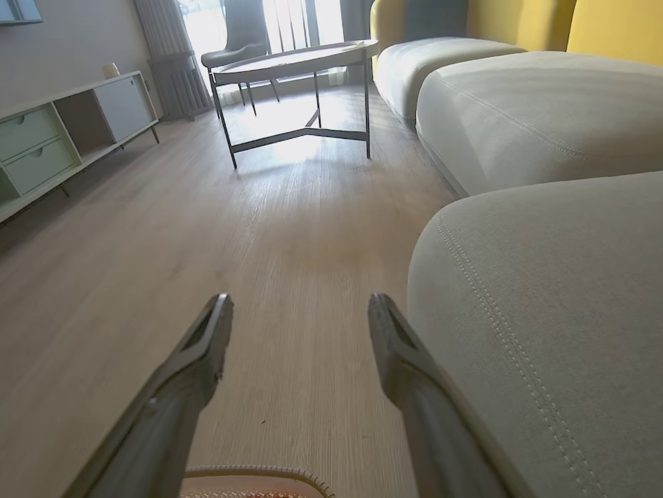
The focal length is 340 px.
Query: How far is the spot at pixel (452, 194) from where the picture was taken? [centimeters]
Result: 115.8 centimetres
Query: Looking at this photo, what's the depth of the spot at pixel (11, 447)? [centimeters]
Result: 59.1 centimetres
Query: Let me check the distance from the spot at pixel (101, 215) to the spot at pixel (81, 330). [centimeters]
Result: 80.6 centimetres
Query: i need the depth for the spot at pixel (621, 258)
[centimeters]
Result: 31.8 centimetres
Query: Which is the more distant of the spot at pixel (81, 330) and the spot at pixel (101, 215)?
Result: The spot at pixel (101, 215)
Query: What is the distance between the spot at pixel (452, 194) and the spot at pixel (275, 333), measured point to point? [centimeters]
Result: 75.1 centimetres
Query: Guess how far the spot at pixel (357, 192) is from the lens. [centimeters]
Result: 126.5 centimetres
